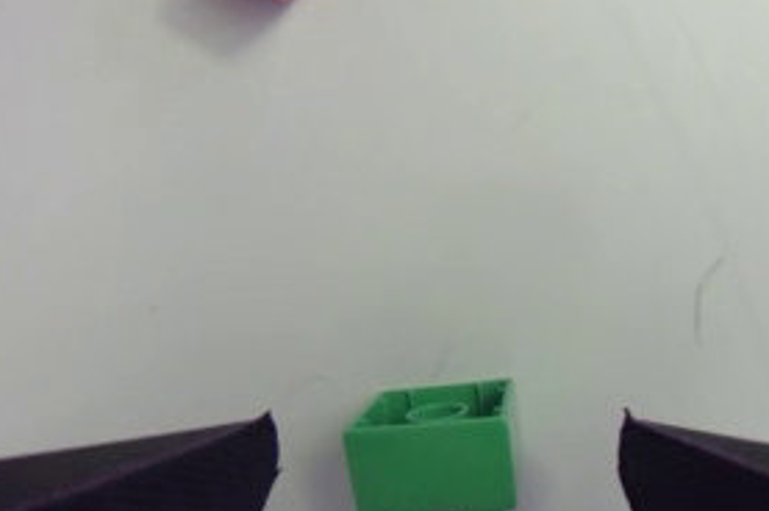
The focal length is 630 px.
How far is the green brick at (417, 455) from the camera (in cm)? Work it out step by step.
Real size ~ 3.1 cm
Edges: (348, 461), (511, 449)
Size in pixels = sqrt((511 - 348)**2 + (461 - 449)**2) = 163 px
Depth = focal length * real size / size in pixels = 630 * 3.1 / 163 = 12.0 cm
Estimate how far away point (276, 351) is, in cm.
15.1
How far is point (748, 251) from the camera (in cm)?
13.3
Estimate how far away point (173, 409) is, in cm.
15.7
